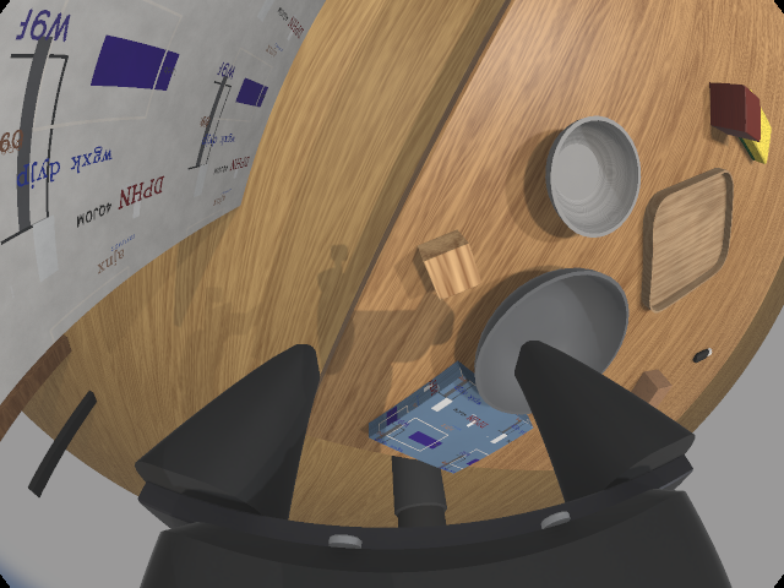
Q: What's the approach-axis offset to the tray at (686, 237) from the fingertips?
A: around 5.3 in
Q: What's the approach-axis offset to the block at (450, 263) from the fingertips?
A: around 3.9 in
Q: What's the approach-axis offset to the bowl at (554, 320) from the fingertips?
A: around 5.2 in
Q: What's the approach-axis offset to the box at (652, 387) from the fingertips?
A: around 4.8 in
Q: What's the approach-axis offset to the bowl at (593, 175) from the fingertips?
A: around 4.9 in
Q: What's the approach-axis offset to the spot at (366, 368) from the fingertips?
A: around 5.2 in
